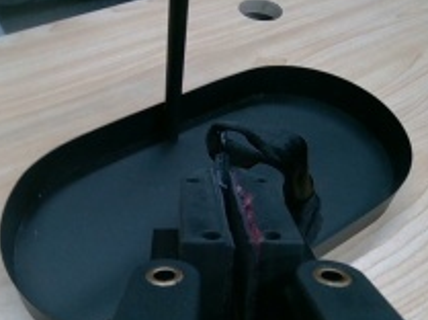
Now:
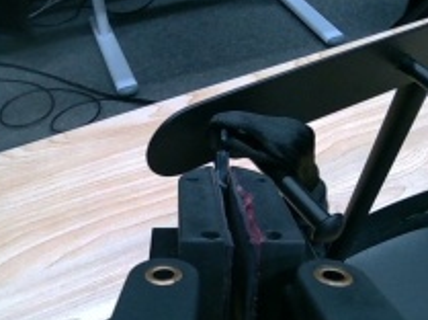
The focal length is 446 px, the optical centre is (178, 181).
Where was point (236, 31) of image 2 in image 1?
hidden
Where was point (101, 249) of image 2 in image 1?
out of view
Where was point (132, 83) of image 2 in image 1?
hidden
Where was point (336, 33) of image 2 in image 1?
hidden
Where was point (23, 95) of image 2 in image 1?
out of view
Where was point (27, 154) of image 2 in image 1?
out of view
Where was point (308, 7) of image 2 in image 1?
out of view
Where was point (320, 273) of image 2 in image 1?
on the gripper
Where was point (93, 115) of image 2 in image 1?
out of view
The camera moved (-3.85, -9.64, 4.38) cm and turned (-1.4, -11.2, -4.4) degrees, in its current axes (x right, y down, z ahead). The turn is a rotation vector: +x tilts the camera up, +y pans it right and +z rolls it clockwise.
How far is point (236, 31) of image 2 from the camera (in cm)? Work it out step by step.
In image 1: hidden, so can't triangulate
Depth by eye ≈ 162.7 cm
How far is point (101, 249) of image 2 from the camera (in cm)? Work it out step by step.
In image 1: out of view, so can't triangulate
Depth by eye ≈ 32.1 cm
